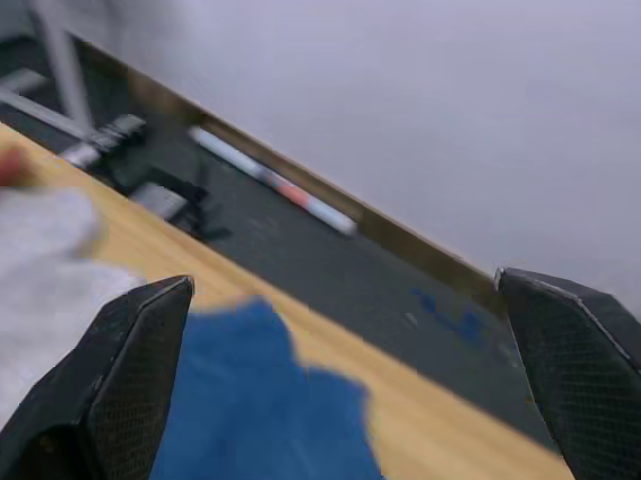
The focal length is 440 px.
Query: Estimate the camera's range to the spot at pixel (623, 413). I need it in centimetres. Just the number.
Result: 6.5
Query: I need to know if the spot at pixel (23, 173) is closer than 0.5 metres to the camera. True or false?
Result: True
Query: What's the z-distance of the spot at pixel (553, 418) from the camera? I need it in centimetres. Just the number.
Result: 8.3
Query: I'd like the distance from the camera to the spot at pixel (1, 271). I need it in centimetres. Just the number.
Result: 24.6
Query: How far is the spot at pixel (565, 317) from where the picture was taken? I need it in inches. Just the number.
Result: 3.1
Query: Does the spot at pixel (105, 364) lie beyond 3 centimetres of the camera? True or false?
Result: True
